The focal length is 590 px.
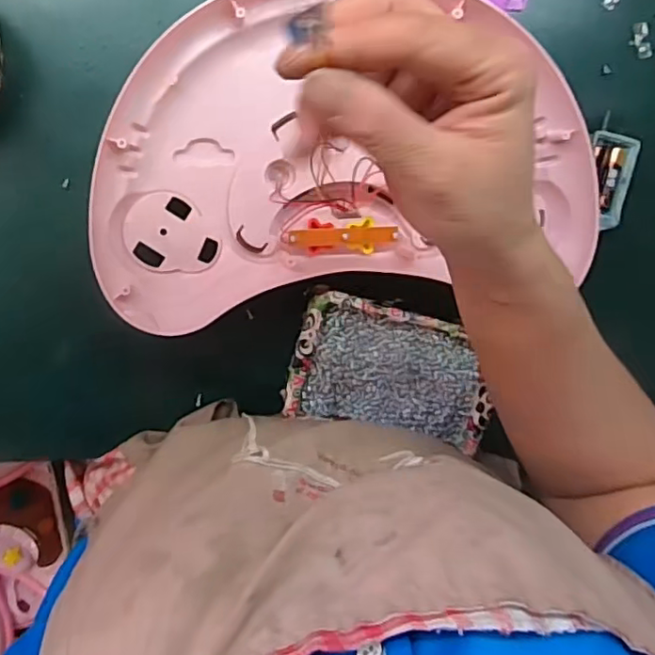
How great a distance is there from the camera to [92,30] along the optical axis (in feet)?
1.27

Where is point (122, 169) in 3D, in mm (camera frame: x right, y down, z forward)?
(-134, -104, 362)

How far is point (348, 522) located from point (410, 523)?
0.086 ft

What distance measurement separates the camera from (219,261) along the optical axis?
1.302ft

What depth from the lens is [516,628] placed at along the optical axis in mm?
224

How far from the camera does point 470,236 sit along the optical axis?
236mm

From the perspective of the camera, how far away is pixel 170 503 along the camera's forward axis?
293mm

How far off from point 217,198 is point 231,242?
0.03 meters

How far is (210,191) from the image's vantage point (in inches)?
15.27

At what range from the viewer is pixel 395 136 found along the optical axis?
0.20m

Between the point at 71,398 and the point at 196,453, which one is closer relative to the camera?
the point at 196,453

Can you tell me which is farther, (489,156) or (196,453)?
(196,453)

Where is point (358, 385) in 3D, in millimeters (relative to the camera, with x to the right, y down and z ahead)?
(20, 39, 443)

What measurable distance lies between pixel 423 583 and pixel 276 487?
0.286 feet

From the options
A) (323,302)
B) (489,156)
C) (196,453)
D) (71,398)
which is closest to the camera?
(489,156)

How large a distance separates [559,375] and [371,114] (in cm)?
17.5

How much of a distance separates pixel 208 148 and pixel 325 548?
0.26 metres

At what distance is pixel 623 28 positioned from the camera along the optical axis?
470 mm

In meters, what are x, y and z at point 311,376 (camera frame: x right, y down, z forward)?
(-0.014, 0.032, 0.426)

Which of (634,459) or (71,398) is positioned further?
(71,398)

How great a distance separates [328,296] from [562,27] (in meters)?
0.29

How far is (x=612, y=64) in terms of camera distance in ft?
1.55

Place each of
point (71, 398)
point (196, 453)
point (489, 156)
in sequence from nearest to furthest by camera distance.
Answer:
point (489, 156)
point (196, 453)
point (71, 398)
